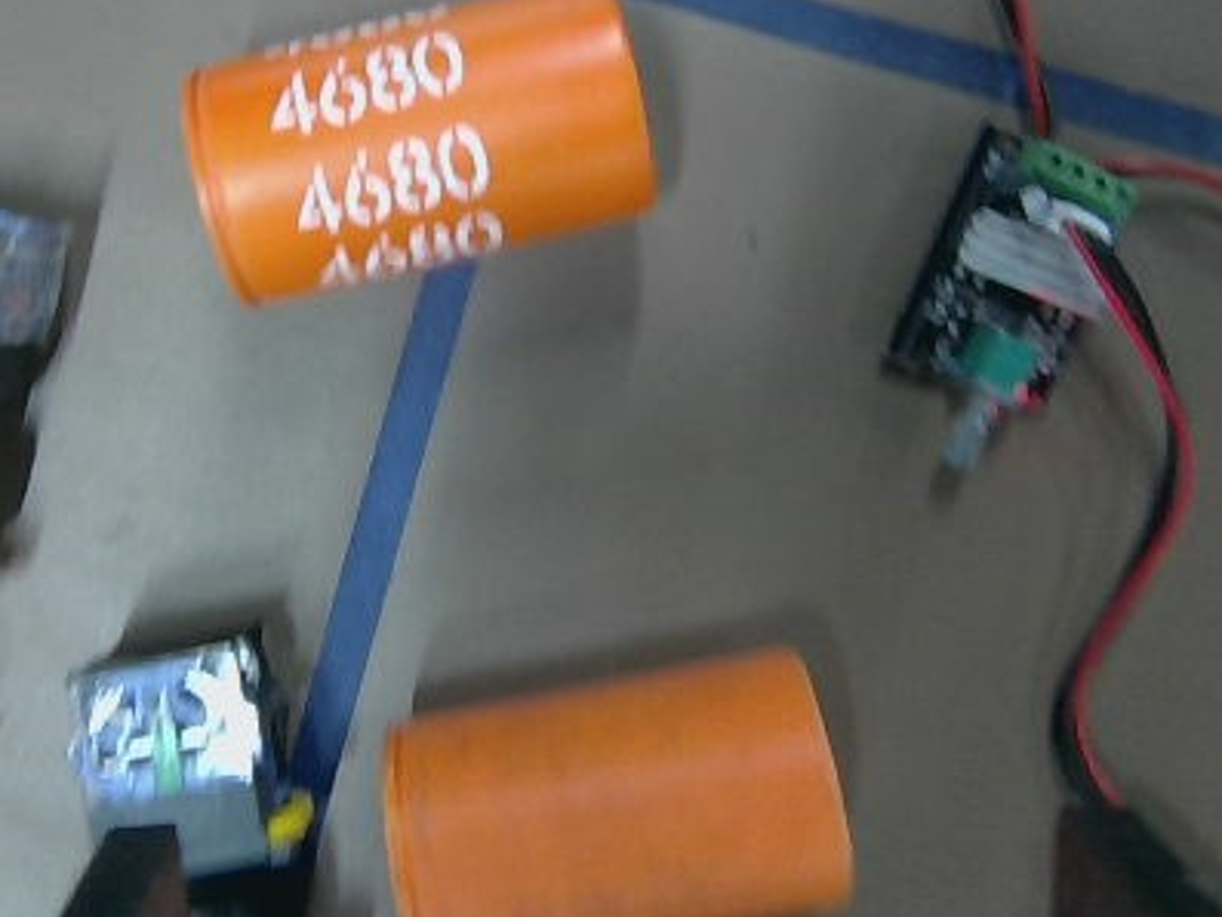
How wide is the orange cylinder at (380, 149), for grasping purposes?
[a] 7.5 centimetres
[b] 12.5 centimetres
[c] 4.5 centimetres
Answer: c
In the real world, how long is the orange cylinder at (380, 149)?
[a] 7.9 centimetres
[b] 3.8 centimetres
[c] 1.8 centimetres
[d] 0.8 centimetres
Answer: a
